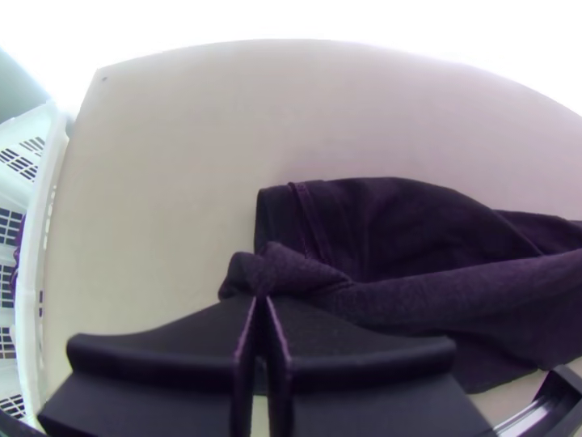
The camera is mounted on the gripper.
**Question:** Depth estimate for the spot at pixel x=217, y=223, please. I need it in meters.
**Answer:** Approximately 0.212 meters

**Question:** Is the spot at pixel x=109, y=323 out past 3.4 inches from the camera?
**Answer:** Yes

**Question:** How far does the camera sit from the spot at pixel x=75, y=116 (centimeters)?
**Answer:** Approximately 24.5 centimeters

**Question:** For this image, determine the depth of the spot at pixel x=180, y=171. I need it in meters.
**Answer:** Approximately 0.223 meters

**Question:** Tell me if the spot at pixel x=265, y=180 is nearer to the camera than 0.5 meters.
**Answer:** Yes

